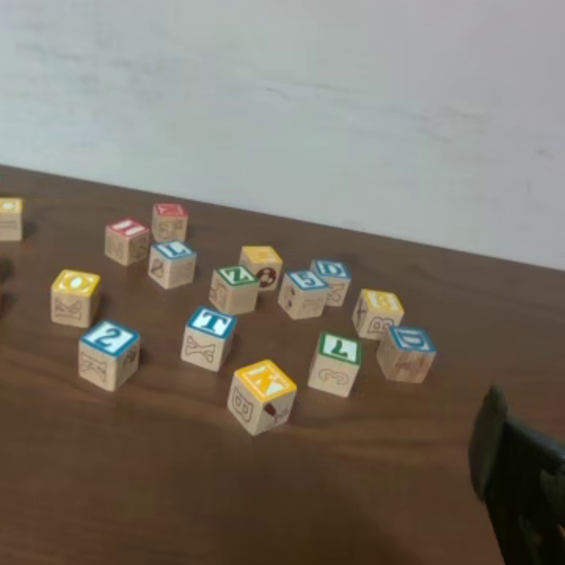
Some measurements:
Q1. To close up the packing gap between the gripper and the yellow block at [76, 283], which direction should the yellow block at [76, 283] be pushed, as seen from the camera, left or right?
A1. right

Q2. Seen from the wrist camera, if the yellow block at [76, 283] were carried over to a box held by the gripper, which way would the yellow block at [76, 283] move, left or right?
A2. right

